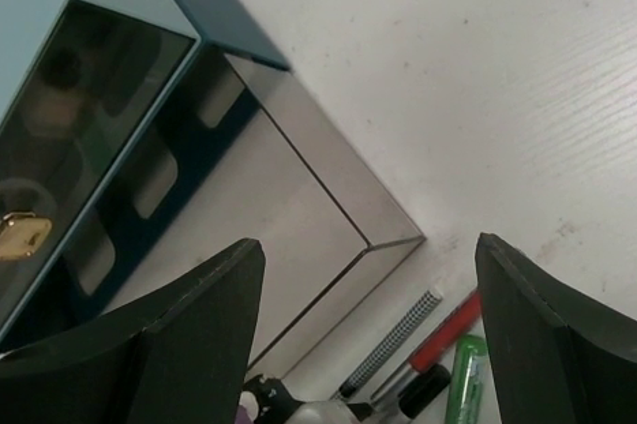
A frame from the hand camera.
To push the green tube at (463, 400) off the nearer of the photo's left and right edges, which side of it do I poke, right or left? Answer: left
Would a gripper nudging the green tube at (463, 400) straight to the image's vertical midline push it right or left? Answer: left
